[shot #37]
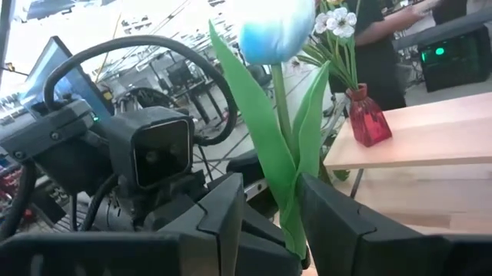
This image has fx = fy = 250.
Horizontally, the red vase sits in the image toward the right.
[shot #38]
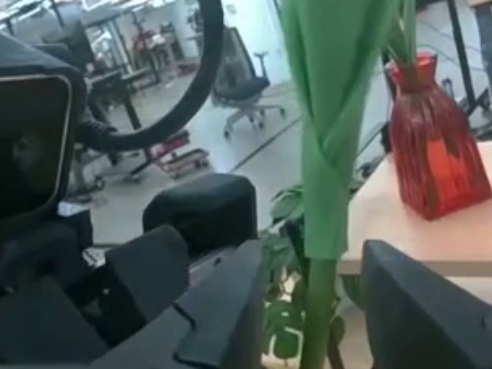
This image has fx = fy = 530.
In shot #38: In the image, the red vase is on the right.
